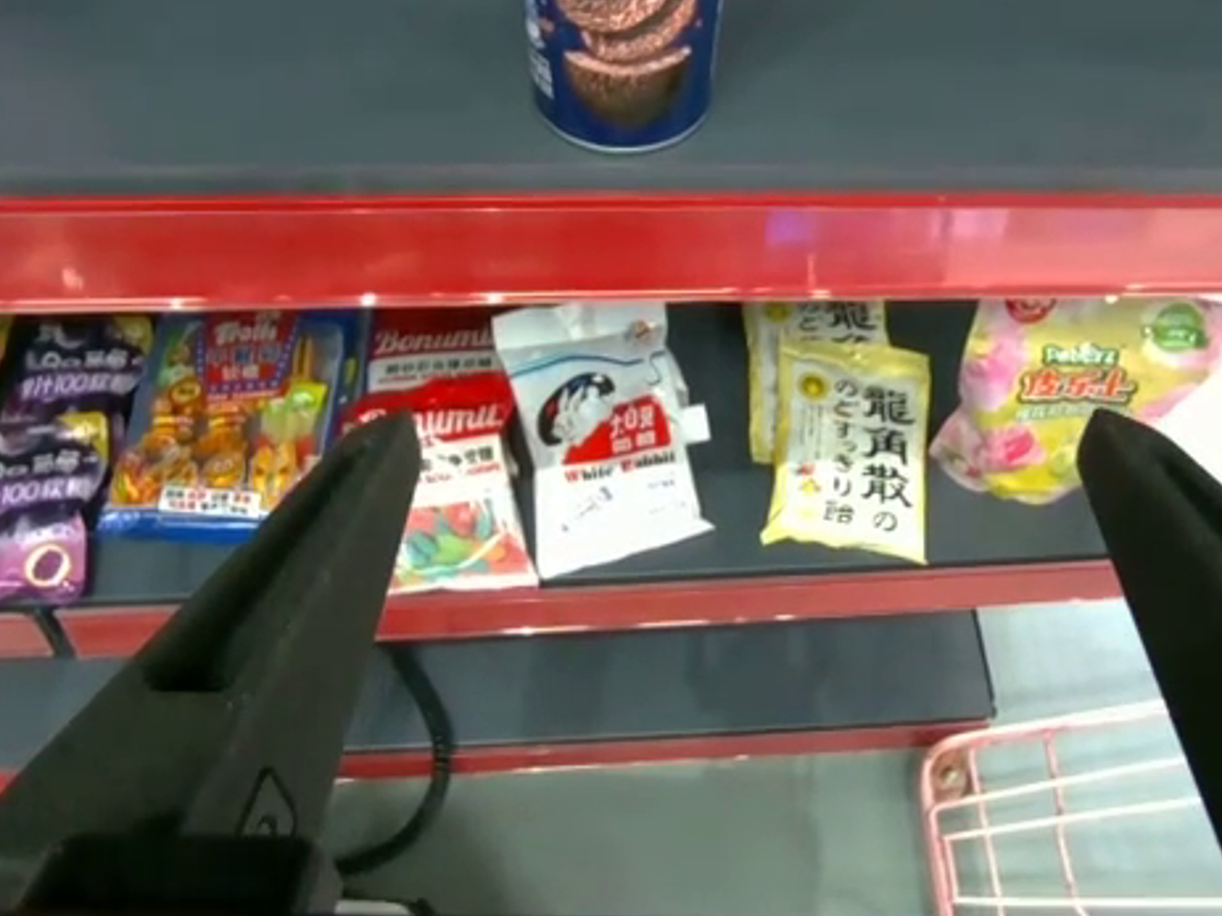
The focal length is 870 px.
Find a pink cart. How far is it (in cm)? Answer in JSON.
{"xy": [1062, 811], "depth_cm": 104.6}
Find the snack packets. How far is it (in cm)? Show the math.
Pixel: (600, 471)
Endpoints: (530, 445), (704, 414)
Span in the image = √((704 - 530)² + (445 - 414)²) = 177 px
Physical span ≈ 14.5 cm
Depth = focal length × physical span / span in the image = 870 × 14.5 / 177 = 71.3 cm
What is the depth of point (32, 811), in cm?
6.7
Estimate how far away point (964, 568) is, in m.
0.711
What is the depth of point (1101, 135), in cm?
34.0
